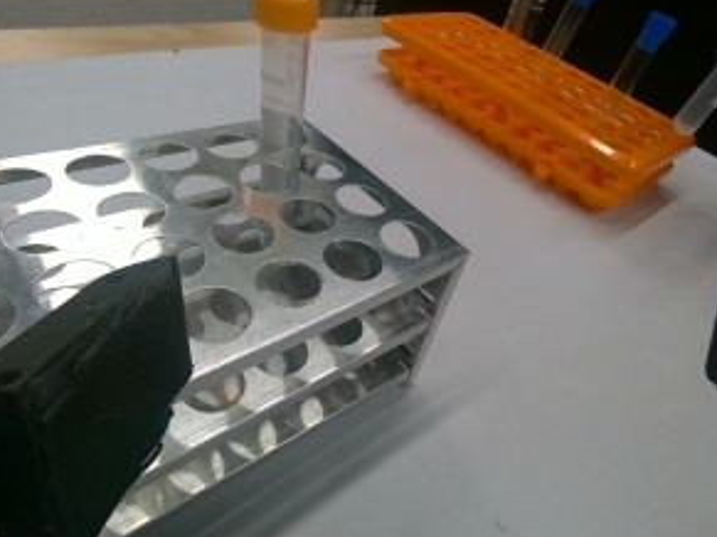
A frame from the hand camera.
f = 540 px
I want to know how far the surface at [530, 190] is from the camera. In cm, please.
Answer:
37.4 centimeters
Work out how far the surface at [55, 245] is from the camera's viewpoint. In cm, please.
Answer:
14.4 centimeters
Depth-wise, which is further back, the orange rack at [535, 92] or the surface at [328, 16]?
Answer:
the surface at [328, 16]
Which of the two, the surface at [486, 48] or the surface at [230, 474], is further from the camera?
Answer:
the surface at [486, 48]
How far does the camera sit from the metal rack at [363, 235]? In cm, please.
Answer:
17.4 centimeters
Does the surface at [215, 1] lie beyond 400 centimeters of the camera? Write 1 for yes and 0 for no.
Answer:
0
